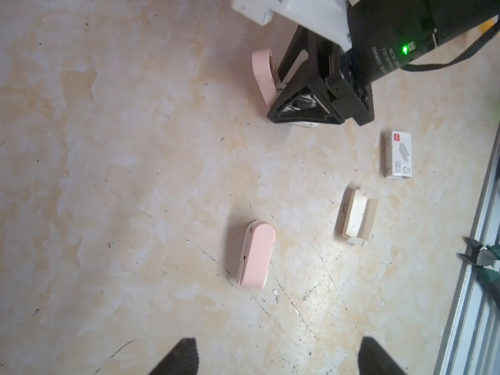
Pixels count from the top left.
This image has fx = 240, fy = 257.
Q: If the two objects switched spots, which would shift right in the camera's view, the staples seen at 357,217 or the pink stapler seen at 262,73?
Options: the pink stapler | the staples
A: the pink stapler
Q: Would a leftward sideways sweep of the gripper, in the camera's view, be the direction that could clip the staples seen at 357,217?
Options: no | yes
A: no
